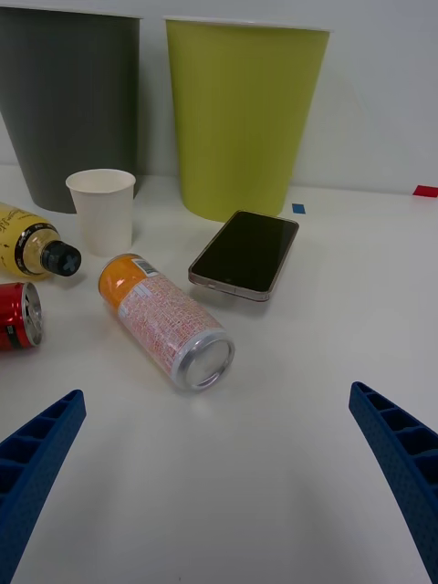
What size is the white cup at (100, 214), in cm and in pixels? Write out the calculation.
Physical size ≈ 9.8 cm
Endpoints: (100, 169), (100, 255)
Size in the image = 255 - 169 = 86 px
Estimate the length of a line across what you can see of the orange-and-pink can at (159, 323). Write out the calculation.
Physical size ≈ 5.2 cm
Endpoints: (139, 343), (189, 297)
Size in the image = sqrt((189 - 139)^2 + (343 - 297)^2) = 68 px
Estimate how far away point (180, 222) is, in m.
0.497
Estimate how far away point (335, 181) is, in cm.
63.9
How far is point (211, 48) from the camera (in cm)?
37.1
